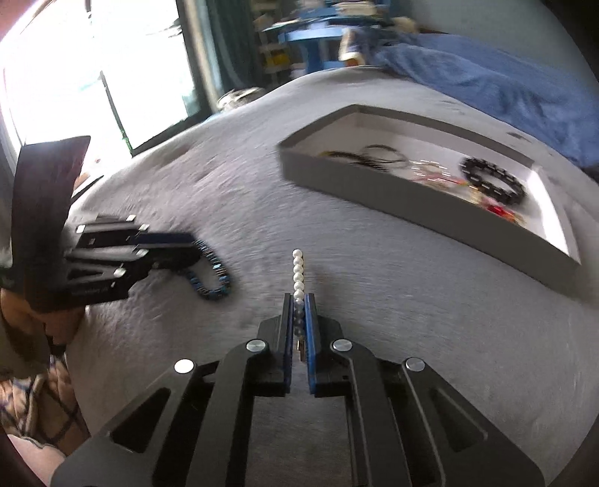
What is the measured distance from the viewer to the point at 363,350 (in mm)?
74

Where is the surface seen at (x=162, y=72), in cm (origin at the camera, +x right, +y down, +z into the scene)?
(-112.0, -144.5, 125.5)

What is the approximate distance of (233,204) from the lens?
20.9cm

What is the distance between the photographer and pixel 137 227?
166 millimetres

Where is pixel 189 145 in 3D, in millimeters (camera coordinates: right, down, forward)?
(-181, -170, 333)

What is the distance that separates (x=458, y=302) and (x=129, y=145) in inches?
84.77

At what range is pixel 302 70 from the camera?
1561 millimetres

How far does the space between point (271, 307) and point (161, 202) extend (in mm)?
195

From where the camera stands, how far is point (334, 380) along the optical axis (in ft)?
0.216

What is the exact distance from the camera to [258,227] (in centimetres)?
18.2

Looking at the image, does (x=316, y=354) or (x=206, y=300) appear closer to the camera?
(x=316, y=354)

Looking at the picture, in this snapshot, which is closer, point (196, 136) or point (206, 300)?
point (206, 300)

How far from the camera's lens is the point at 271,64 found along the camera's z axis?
1641 mm

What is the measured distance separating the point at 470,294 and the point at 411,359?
90 mm

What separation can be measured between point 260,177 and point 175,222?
3.92 inches

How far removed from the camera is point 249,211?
19.8 cm

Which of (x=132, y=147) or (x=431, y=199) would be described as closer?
(x=431, y=199)
